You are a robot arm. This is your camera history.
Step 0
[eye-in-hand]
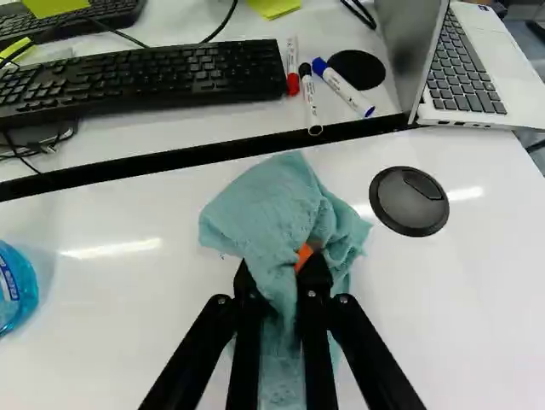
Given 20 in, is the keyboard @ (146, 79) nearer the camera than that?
Yes.
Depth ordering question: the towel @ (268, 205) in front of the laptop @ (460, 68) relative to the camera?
Yes.
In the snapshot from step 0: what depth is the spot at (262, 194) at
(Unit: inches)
4.7 in.
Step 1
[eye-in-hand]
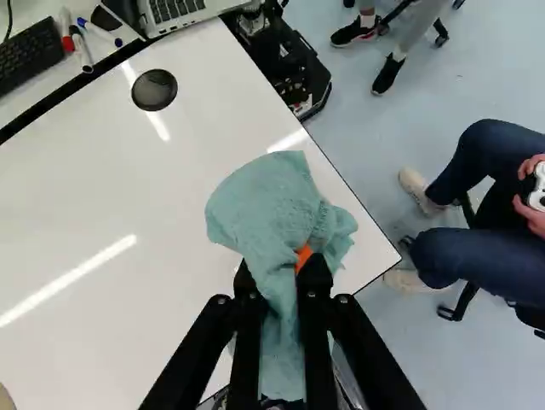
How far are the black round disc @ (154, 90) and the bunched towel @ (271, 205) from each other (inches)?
16.3 in.
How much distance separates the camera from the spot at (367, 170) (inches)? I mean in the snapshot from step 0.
9.9 in.
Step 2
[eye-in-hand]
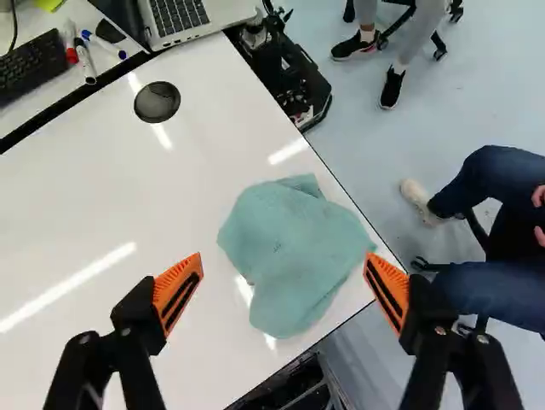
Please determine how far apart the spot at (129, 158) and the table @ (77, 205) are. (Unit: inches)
4.7 in.
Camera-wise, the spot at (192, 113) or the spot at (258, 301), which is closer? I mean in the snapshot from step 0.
The spot at (258, 301).
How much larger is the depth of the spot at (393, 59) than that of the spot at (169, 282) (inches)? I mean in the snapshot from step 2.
46.6 in.
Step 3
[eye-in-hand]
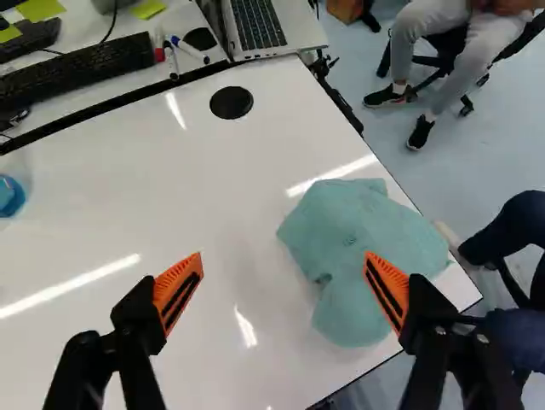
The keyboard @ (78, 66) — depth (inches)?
16.6 in.
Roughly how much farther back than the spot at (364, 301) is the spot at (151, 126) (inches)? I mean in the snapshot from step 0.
3.1 in.
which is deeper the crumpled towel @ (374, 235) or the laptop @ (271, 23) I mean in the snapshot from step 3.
The laptop.
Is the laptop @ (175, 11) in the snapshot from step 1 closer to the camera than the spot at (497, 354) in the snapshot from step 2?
No.
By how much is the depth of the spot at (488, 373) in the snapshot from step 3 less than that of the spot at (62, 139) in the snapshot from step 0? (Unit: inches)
7.2 in.
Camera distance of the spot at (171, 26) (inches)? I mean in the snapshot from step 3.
20.0 in.
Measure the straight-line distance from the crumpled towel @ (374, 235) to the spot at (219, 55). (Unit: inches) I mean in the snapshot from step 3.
20.0 in.
